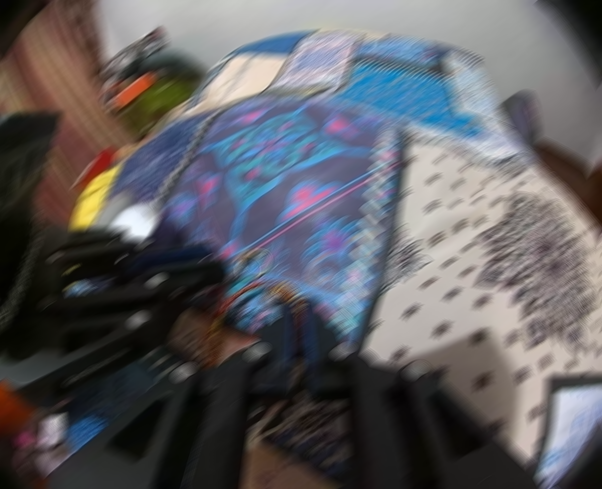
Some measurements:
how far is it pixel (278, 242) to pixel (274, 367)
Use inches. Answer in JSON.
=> {"result_in": 3.6}
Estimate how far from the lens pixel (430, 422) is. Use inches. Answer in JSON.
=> {"result_in": 1.7}
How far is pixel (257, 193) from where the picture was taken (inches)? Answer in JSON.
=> {"result_in": 6.5}
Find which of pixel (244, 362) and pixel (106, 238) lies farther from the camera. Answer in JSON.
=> {"result": "pixel (106, 238)"}
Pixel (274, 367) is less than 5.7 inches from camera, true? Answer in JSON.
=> {"result": true}
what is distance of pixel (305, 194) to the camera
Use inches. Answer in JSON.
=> {"result_in": 6.1}
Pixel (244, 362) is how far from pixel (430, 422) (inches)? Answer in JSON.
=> {"result_in": 2.5}
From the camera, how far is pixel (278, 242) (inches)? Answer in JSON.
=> {"result_in": 6.0}
